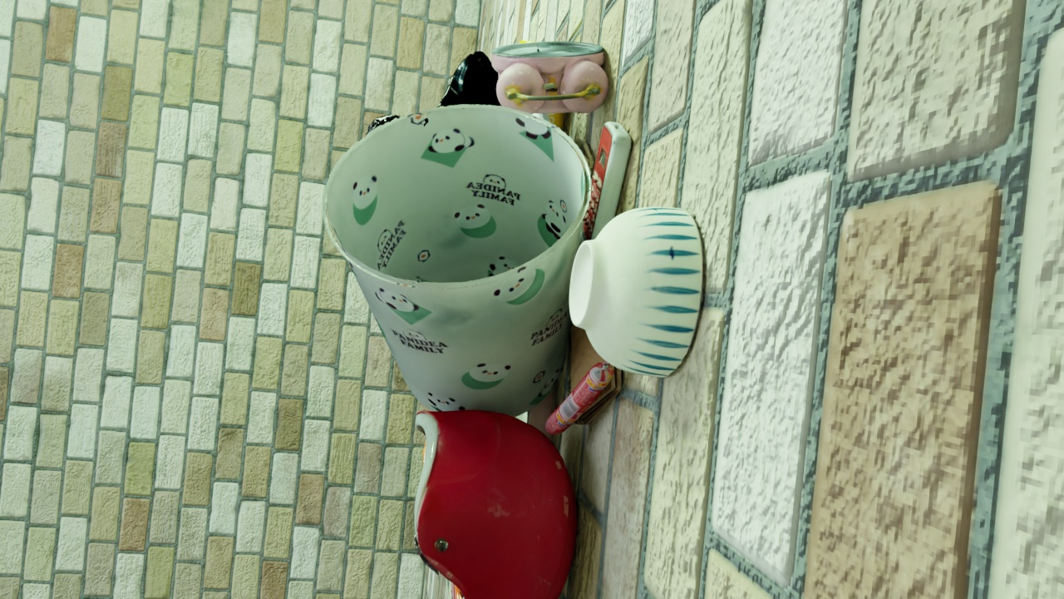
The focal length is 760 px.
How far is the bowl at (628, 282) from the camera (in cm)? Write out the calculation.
Edge pixels: (637, 208), (635, 373)
Physical size ≈ 11.2 cm
Size in pixels = √((637 - 635)² + (373 - 208)²) = 165 px
Distance = focal length · physical size / size in pixels = 760 · 11.2 / 165 = 51.6 cm
